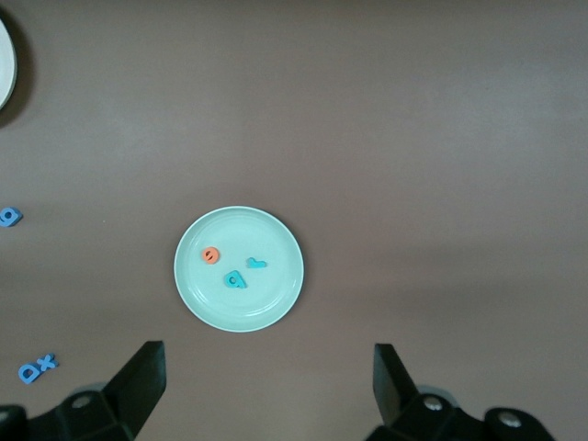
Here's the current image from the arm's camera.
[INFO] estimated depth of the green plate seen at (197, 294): 564 millimetres
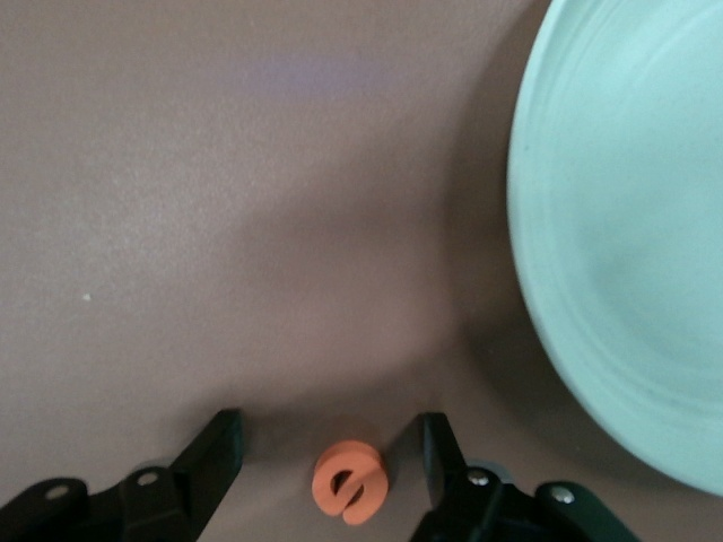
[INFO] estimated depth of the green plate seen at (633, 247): 139 millimetres
